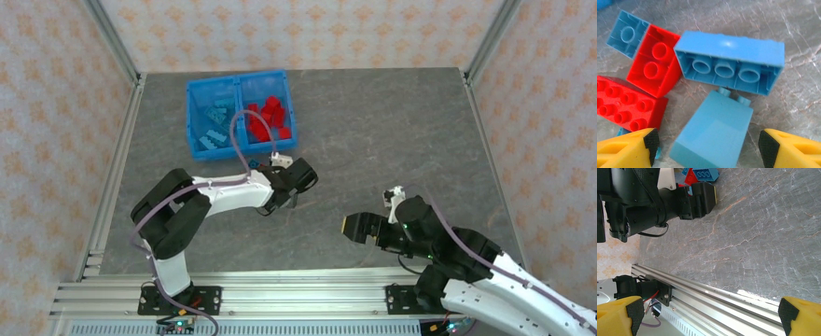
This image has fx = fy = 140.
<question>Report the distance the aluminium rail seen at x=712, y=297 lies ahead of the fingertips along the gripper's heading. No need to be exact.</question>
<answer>17 centimeters.</answer>
